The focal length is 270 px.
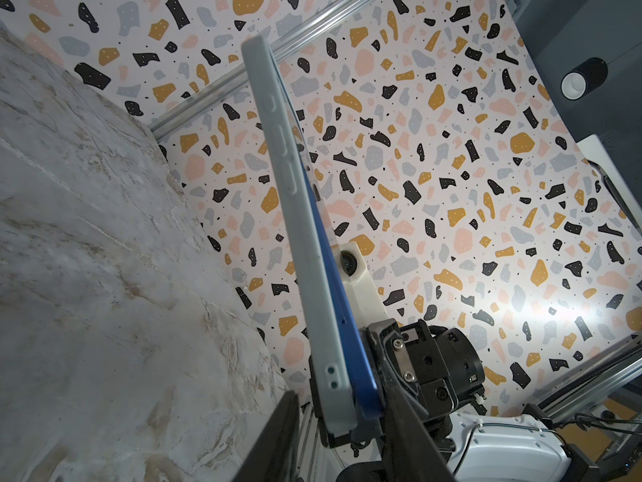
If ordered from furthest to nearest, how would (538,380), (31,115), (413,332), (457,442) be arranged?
(538,380) → (31,115) → (457,442) → (413,332)

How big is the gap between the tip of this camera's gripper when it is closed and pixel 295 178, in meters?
0.078

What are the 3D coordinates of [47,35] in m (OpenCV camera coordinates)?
(-0.420, -0.296, 0.469)

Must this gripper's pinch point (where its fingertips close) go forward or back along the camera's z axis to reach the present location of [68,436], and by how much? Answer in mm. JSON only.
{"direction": "forward", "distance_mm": 120}

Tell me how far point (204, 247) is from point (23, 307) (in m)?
0.351

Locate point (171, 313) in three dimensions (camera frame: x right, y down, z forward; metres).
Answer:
(-0.206, 0.095, 0.388)

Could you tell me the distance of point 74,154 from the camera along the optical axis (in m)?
0.391

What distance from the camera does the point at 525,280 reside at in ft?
2.120

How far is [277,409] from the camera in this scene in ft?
0.269

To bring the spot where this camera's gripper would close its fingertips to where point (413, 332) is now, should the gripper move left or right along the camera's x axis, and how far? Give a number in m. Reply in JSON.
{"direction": "right", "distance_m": 0.069}

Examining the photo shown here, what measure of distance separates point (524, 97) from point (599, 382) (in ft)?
2.225

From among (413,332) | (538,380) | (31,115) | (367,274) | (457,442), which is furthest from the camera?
(538,380)

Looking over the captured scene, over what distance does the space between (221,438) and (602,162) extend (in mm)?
2567

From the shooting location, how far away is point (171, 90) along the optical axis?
0.659 metres

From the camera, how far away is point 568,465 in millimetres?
291

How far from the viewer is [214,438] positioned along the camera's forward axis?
33.1 centimetres

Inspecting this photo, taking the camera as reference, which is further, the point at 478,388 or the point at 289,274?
the point at 289,274

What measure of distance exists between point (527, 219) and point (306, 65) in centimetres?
68.1

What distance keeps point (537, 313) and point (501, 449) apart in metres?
0.492

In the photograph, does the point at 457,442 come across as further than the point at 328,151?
No

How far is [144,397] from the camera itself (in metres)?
0.283

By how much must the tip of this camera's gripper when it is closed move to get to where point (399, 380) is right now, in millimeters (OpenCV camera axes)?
(39, 19, 56)

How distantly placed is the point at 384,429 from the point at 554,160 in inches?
34.69

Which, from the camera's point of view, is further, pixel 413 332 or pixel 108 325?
pixel 108 325

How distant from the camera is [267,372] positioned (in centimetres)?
54.4

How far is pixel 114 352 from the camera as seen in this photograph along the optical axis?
0.926 feet

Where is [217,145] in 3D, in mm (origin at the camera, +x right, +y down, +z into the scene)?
(-260, -225, 721)
